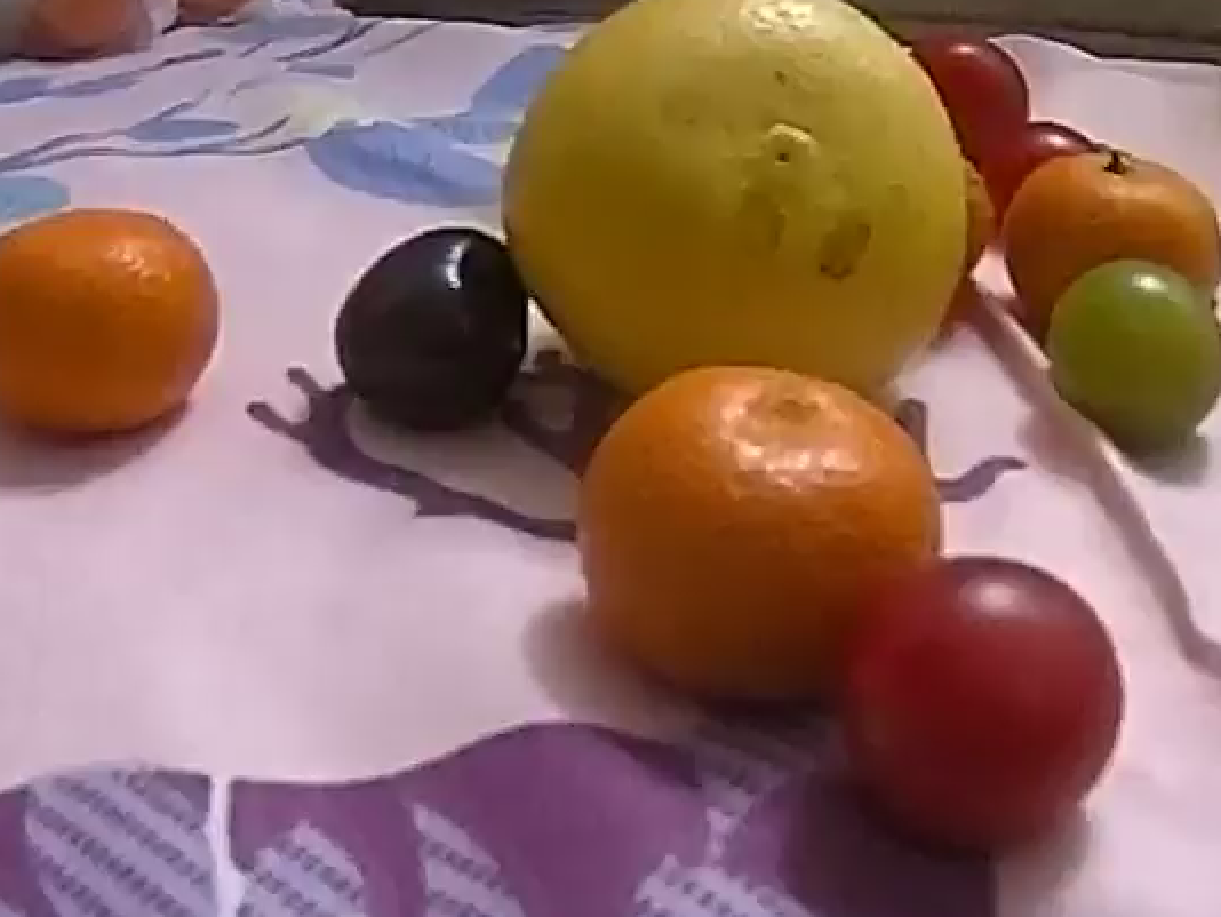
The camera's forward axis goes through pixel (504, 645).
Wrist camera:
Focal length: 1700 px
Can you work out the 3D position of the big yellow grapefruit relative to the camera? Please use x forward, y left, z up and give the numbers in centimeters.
(21.2, -2.7, 6.0)
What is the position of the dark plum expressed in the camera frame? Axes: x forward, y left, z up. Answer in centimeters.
(23.5, 1.4, 4.5)
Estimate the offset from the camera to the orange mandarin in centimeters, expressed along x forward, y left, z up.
(17.8, -2.4, 1.4)
